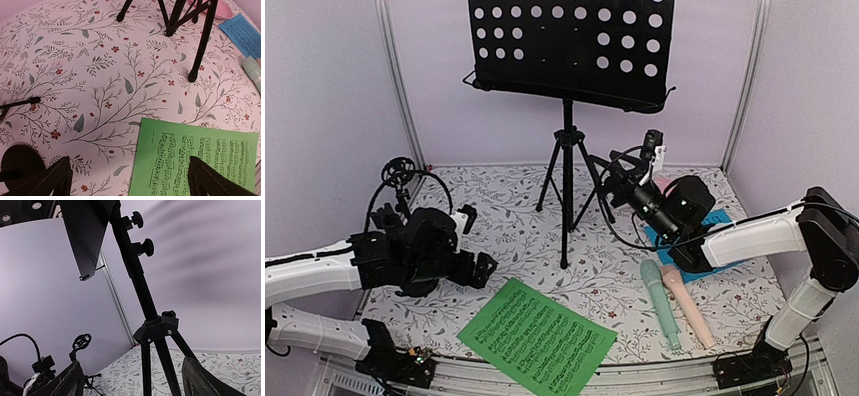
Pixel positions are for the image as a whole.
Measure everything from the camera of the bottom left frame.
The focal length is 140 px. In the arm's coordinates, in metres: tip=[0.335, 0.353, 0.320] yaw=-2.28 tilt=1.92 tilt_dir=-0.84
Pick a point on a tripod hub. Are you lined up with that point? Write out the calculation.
Tripod hub: pixel (157, 327)
Going straight down, the gripper lands at: (132, 368)
Offset right in the picture ≈ 0.033 m
Offset up in the picture ≈ 0.093 m
Picture right, in the arm's axes = (cos(yaw), sin(yaw)) = (cos(-2.28), sin(-2.28)) = (-0.651, -0.759)
Picture up, in the arm's axes = (-sin(yaw), cos(yaw)) = (0.759, -0.651)
Move = offset right × picture right + offset up × picture up = 0.033 × (-0.651, -0.759) + 0.093 × (0.759, -0.651) = (0.049, -0.086) m
Target = tip + move = (0.335, 0.353) + (0.049, -0.086) = (0.384, 0.267) m
Length of the move = √(0.049² + (-0.086)²) = 0.099 m
Lined up (within 0.02 m)? 0.099 ≥ 0.02, so no
